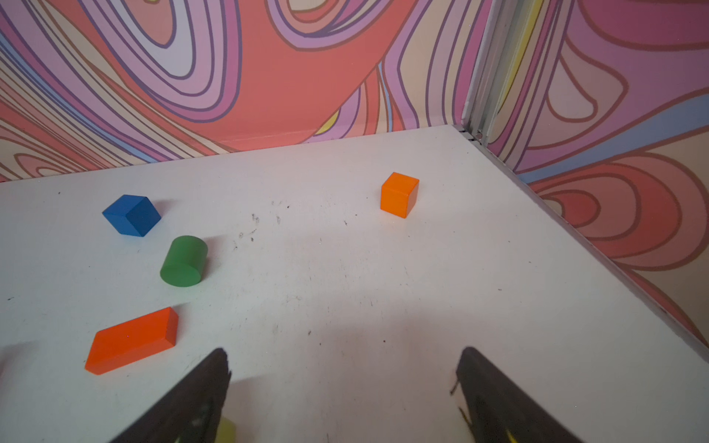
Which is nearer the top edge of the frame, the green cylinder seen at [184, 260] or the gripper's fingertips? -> The green cylinder seen at [184, 260] is closer to the top edge than the gripper's fingertips.
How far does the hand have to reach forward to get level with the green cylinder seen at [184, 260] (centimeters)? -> Roughly 10.9cm.
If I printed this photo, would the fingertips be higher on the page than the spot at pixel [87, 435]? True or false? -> True.
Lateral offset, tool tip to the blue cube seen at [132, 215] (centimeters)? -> Looks like 21.9cm to the left.
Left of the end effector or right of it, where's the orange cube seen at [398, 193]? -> I'm going with right.
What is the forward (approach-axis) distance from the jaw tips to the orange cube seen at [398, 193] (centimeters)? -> Around 17.2cm to go.
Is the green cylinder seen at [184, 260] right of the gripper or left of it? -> Should be left.
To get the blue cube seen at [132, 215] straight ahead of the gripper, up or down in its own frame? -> In gripper coordinates, the vertical direction toward the blue cube seen at [132, 215] is down.
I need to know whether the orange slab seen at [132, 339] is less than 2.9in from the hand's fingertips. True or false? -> False.
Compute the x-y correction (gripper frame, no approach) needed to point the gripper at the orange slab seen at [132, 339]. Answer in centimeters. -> To line the gripper up with the orange slab seen at [132, 339] in its own frame, it should move 15.1cm to the left and 6.2cm down.
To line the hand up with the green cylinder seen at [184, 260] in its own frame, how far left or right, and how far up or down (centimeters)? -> The gripper should go 13.3cm to the left and 3.2cm down.
